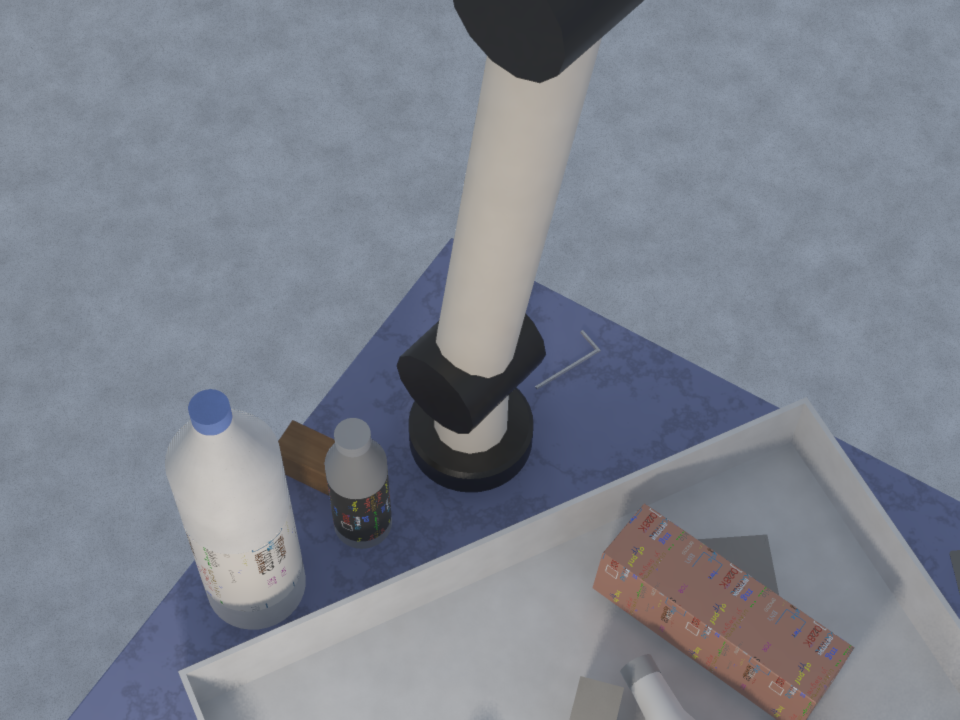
<question>Which of the hex key at (574, 364) and the box at (720, 616) is at the greater distance from the camera?</question>
<answer>The hex key is the more distant one.</answer>
<question>Point (874, 702) vs point (20, 237): is the first one nearer the camera? Reply YES or NO.</question>
<answer>YES</answer>
<question>what depth is the bottle at (236, 512) at
[m]</question>
<answer>Approximately 1.20 metres.</answer>
<question>How much is the distance from the box at (720, 616) to the bottle at (236, 512), in m?</question>
<answer>0.41 metres</answer>
<question>i need the depth for point (302, 582)
[m]</question>
<answer>Roughly 1.40 metres from the viewpoint.</answer>
<question>How far off is point (301, 712) from whoever took this picture, in m?</question>
<answer>Point (301, 712) sits about 1.35 metres away.</answer>
